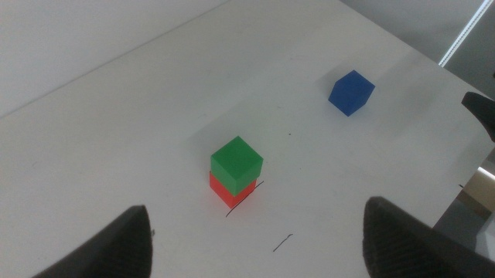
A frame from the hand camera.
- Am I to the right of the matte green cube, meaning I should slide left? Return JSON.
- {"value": true}
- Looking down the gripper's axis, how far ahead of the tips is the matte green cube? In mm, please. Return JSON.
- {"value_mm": 307}
